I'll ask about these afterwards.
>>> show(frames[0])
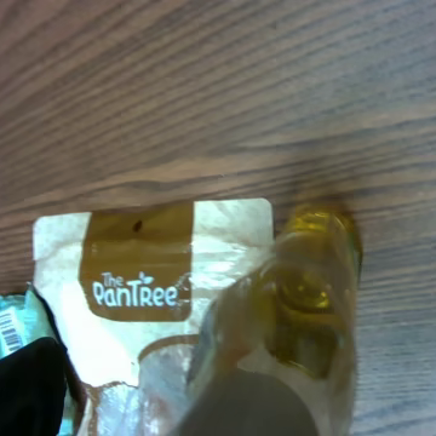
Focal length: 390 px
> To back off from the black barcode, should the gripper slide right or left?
right
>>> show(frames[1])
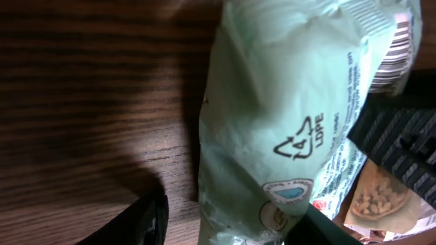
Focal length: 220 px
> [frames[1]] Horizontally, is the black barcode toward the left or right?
right
